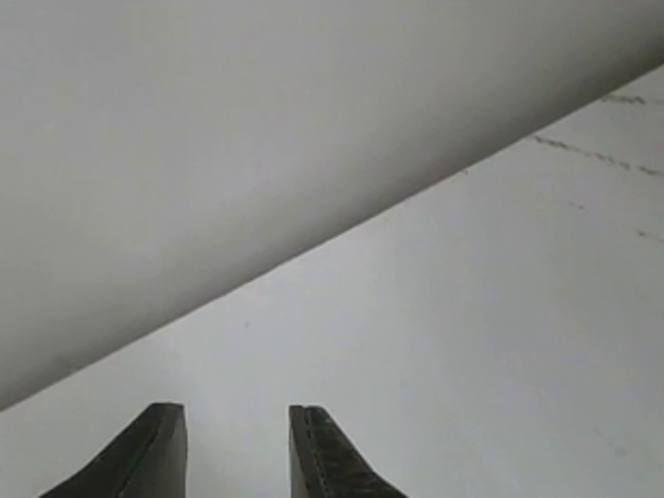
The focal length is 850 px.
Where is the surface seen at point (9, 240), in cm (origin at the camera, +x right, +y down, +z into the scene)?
(-11.2, -0.3, 28.6)

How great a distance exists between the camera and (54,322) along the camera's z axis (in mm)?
324

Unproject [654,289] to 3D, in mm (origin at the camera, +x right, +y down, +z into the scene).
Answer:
(117, 15, 315)

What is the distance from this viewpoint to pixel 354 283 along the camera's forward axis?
13.02 inches

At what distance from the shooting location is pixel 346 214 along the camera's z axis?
359 millimetres

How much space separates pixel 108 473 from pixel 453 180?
0.264 meters

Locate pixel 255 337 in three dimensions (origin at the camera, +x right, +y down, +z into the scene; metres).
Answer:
(-0.030, 0.034, 0.323)

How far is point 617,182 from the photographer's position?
13.38 inches

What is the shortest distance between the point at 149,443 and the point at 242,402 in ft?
0.648

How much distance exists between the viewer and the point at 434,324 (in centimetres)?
31.8

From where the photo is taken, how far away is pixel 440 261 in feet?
1.085

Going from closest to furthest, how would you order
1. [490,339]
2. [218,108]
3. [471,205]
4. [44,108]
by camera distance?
[44,108], [218,108], [490,339], [471,205]

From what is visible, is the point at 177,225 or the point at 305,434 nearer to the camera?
the point at 305,434

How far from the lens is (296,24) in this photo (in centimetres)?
28.2

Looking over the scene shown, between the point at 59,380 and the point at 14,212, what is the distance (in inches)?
3.55

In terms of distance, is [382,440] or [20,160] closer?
[20,160]

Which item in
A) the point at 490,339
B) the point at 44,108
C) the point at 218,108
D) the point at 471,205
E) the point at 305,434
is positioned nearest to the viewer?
the point at 305,434

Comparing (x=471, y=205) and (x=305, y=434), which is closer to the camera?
(x=305, y=434)

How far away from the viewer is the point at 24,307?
1.023 feet

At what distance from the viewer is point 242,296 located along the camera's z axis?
333 mm

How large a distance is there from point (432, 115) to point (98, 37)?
0.481ft

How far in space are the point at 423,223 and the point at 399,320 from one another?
43 millimetres

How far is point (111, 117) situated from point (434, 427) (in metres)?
0.153
